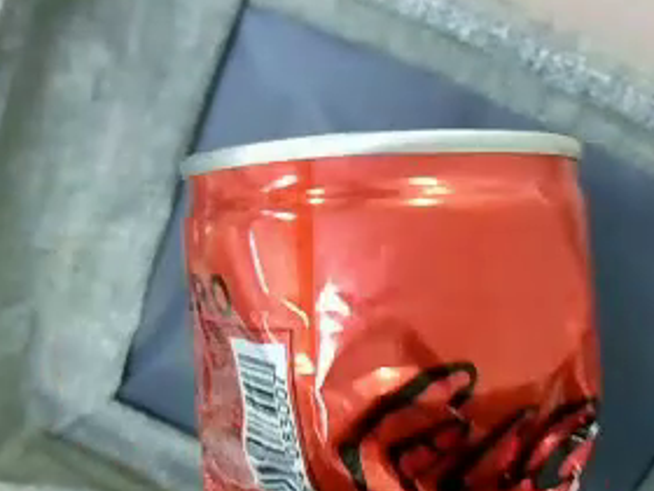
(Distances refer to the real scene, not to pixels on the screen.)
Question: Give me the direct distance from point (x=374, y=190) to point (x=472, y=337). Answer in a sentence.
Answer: Taking depth into account, point (x=374, y=190) and point (x=472, y=337) are 2 centimetres apart.

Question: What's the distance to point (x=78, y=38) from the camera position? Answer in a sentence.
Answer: The camera is separated from point (x=78, y=38) by 25 centimetres.

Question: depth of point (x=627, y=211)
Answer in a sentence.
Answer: Point (x=627, y=211) has a depth from the camera of 28 centimetres.

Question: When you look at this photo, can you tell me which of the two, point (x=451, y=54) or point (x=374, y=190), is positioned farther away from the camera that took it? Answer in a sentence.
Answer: When point (x=451, y=54) and point (x=374, y=190) are compared by camera distance, the farther is point (x=451, y=54).

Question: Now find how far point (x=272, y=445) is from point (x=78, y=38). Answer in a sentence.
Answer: The estimated distance from point (x=272, y=445) to point (x=78, y=38) is 19 centimetres.

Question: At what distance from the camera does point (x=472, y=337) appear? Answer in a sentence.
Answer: In camera coordinates, point (x=472, y=337) has a depth of 10 centimetres.

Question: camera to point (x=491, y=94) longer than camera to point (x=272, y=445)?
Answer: yes

